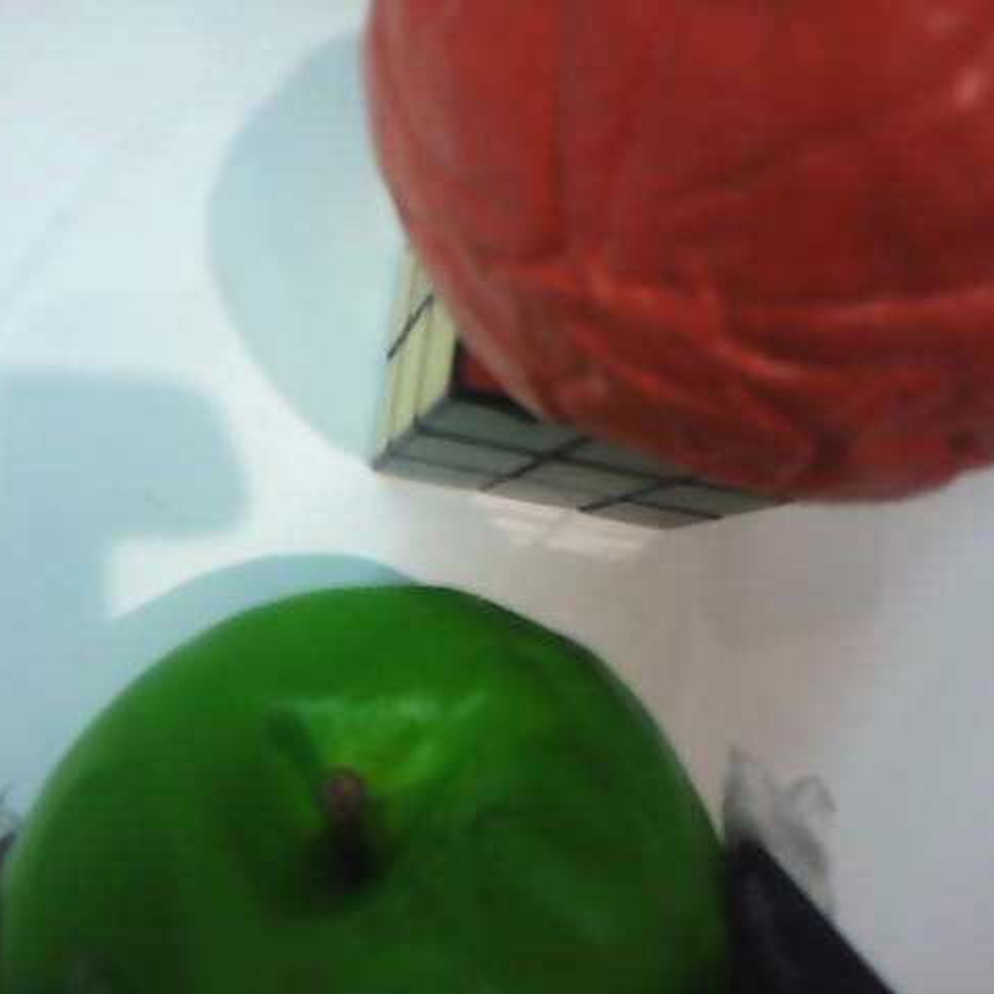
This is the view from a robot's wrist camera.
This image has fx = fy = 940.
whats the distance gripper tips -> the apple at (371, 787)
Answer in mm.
~10 mm.
